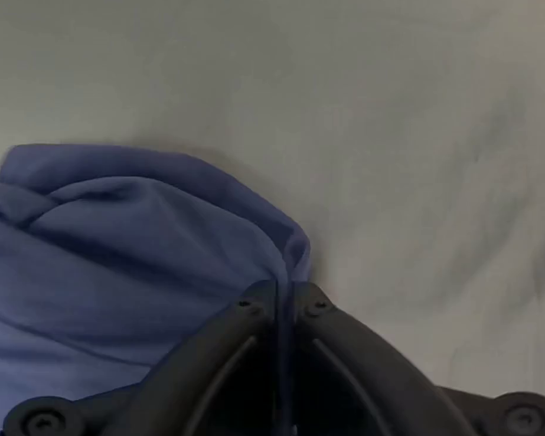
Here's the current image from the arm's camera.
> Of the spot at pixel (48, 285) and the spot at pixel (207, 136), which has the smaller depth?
The spot at pixel (48, 285).
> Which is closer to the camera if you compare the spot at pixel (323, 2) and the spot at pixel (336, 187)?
The spot at pixel (336, 187).
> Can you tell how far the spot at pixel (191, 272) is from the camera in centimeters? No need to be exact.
About 13 cm.
